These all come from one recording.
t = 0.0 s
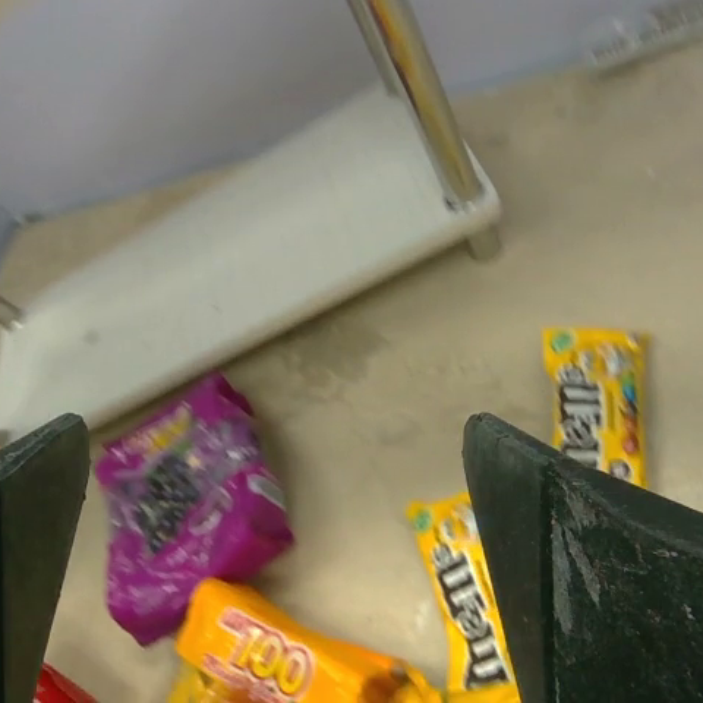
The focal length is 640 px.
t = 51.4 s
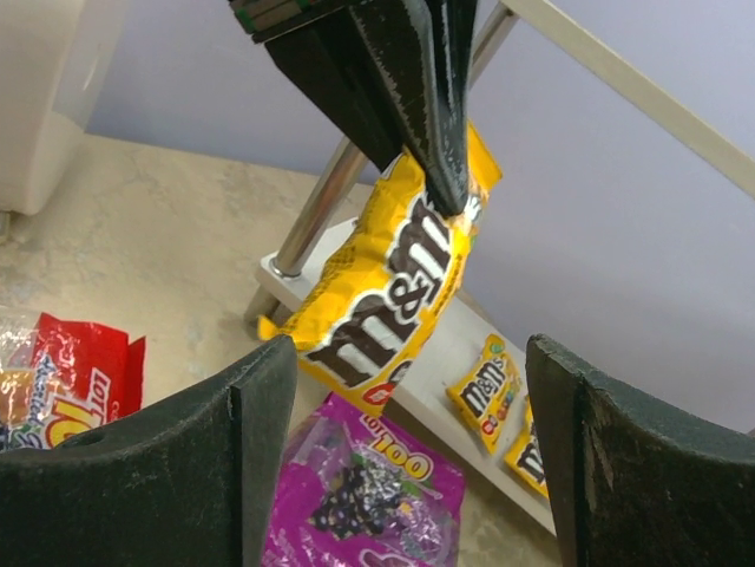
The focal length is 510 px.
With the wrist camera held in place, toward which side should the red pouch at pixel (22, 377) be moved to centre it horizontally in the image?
right

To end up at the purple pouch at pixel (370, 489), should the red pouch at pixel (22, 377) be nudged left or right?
right

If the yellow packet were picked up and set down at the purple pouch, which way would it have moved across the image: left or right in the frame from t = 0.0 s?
left

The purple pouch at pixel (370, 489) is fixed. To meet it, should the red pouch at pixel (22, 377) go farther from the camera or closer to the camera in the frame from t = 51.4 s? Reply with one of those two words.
farther

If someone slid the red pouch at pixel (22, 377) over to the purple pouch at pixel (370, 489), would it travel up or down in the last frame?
down

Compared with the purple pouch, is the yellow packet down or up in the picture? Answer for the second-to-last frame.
up

